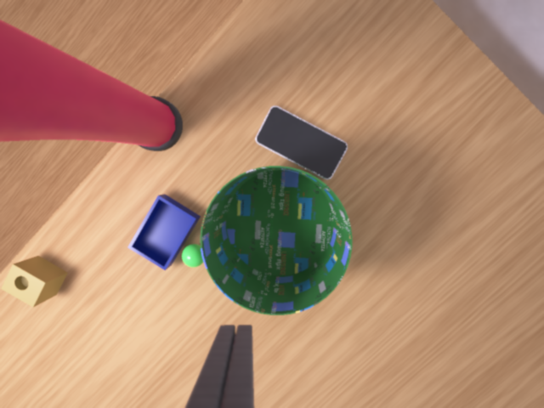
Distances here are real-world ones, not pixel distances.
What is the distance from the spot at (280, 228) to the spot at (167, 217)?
20.2 centimeters

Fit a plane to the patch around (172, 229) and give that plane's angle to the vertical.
90 degrees

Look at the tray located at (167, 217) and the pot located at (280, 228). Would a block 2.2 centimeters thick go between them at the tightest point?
yes

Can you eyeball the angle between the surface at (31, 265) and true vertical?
0 degrees

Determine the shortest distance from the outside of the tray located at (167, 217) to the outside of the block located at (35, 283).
14.2 centimeters

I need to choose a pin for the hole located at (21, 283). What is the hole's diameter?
2.5 centimeters

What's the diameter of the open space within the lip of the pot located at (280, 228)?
19.0 centimeters

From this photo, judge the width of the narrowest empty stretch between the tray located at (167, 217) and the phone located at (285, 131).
16.1 centimeters

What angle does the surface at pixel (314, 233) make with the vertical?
90 degrees

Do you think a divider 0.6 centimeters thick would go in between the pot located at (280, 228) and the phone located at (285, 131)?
yes

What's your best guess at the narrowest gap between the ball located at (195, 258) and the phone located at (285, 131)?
20.1 centimeters

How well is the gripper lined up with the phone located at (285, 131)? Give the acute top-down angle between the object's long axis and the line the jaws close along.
28 degrees

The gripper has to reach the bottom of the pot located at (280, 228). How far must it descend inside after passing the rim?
14.6 centimeters

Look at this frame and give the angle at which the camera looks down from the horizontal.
83 degrees

